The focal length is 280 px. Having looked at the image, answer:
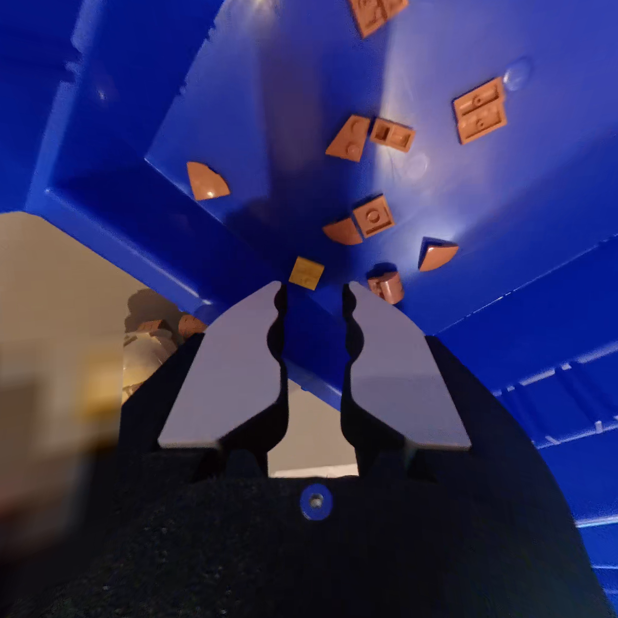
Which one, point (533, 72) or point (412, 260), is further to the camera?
point (412, 260)

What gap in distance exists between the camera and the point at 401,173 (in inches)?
4.97

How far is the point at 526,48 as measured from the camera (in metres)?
0.098

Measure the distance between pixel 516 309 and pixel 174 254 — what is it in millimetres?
171

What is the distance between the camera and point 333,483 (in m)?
0.052

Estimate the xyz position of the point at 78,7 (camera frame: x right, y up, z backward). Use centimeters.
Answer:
(-5.4, 7.0, -6.6)

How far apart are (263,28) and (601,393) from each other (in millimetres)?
187

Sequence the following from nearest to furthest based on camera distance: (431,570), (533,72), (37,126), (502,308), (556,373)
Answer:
(431,570) < (37,126) < (533,72) < (556,373) < (502,308)

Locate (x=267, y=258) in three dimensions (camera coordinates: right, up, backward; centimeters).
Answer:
(-2.3, 2.9, -15.9)

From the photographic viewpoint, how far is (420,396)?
7.3 cm

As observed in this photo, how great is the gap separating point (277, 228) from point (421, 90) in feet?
0.274

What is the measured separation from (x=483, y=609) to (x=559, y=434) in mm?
104

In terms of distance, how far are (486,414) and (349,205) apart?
10.6 cm

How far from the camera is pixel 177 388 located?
7.5cm

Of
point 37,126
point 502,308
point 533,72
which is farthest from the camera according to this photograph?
point 502,308

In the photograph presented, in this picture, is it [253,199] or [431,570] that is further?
[253,199]

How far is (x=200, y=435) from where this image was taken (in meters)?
0.065

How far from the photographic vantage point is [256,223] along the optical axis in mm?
148

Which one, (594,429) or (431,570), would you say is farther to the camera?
(594,429)

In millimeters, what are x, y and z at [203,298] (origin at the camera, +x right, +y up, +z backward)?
(-44, 5, -119)

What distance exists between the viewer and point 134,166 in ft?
0.420

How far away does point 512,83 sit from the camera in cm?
10.4

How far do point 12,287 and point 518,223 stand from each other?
0.309 meters
